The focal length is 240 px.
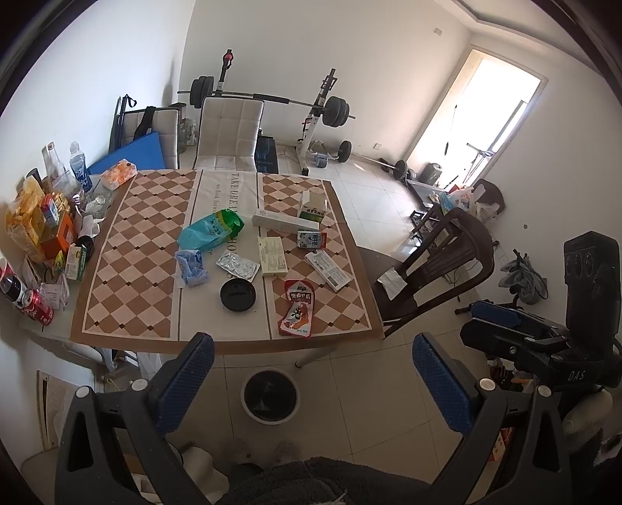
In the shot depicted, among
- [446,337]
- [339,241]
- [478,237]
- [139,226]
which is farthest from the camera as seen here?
[446,337]

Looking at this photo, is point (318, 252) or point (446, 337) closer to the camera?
point (318, 252)

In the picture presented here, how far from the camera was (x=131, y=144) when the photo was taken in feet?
2.180

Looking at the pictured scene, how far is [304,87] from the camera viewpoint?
1927 mm

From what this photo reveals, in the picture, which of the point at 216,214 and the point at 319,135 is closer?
the point at 216,214

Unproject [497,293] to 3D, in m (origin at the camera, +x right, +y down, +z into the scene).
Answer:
(1.797, 0.282, 1.802)

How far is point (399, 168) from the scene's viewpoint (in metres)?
2.836

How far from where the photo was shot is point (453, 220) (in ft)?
3.324

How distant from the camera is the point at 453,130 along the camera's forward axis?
2.569m

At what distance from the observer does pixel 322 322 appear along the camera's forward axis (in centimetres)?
55.4

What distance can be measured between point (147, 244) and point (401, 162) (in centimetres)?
309.7

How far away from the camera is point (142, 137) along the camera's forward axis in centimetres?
71.0

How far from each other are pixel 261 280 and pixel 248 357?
2.381 ft

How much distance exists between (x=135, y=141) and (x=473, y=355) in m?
2.600

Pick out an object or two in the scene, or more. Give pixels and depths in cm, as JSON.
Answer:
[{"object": "table", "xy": [128, 249], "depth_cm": 48.0}, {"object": "red snack wrapper", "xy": [297, 309], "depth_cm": 55.3}]

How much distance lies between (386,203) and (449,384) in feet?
8.419

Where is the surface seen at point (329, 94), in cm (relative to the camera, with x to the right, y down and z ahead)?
(16.6, -178.6, 205.3)

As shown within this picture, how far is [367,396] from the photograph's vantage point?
1.159m
